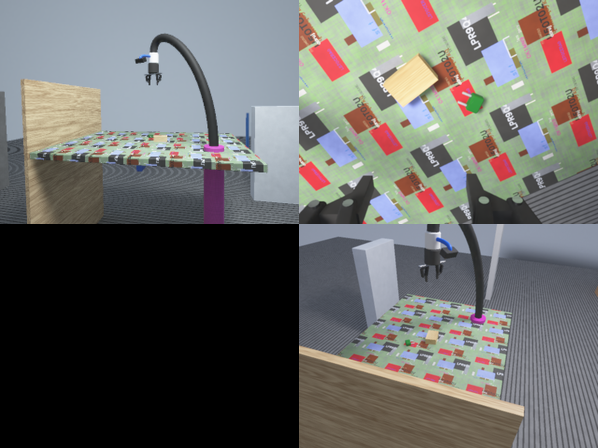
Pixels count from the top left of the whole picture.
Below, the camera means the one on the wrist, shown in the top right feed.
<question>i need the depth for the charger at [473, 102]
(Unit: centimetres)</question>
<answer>44.3 centimetres.</answer>
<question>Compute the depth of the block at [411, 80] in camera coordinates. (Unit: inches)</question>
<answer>16.1 inches.</answer>
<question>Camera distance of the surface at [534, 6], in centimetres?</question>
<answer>40.8 centimetres.</answer>
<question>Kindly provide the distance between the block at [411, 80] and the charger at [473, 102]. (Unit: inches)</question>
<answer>4.5 inches.</answer>
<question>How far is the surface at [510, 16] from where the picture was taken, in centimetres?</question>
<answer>41.1 centimetres.</answer>
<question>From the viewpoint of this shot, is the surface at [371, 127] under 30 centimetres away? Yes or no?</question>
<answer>No.</answer>
